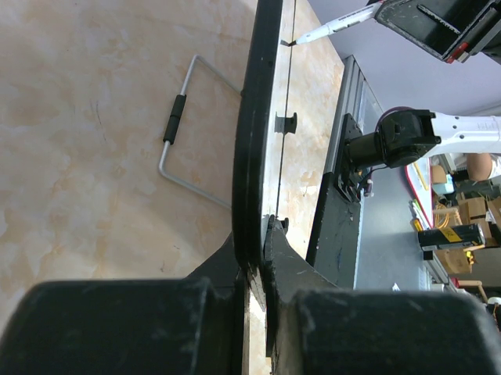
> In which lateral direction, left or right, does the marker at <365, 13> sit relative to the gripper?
right
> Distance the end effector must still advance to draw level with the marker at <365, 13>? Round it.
20 cm
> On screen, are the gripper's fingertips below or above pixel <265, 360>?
above
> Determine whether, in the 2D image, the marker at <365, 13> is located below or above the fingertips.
above
